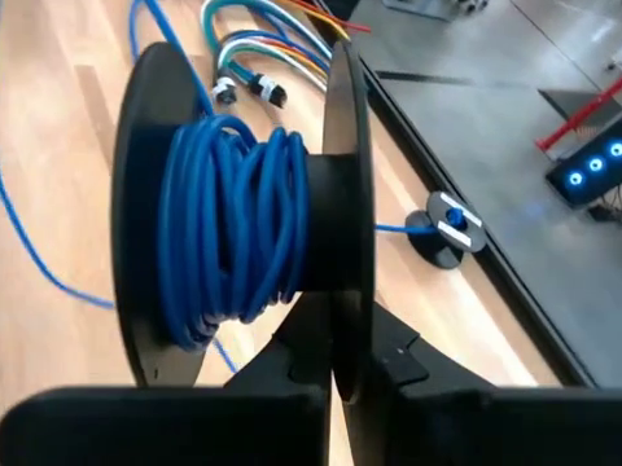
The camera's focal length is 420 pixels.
Question: How do point <586, 278> and point <60, 163> compare, which is closer to the camera?
Answer: point <60, 163>

Question: How do point <197, 246> and point <581, 177> compare, which is closer to the camera?
Answer: point <197, 246>

Question: How do point <385, 431> and point <491, 206> compare, which is closer to the camera?
Answer: point <385, 431>

Question: Along the viewing direction, how far away is point <79, 280> (inches)?
Answer: 9.7

